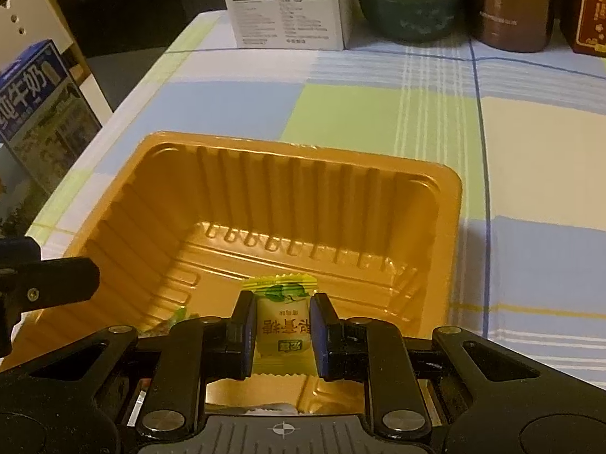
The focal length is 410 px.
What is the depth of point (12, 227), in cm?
65.4
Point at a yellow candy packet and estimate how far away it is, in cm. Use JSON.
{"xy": [282, 327], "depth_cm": 13.4}
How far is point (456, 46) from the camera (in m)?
0.413
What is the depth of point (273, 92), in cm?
40.5
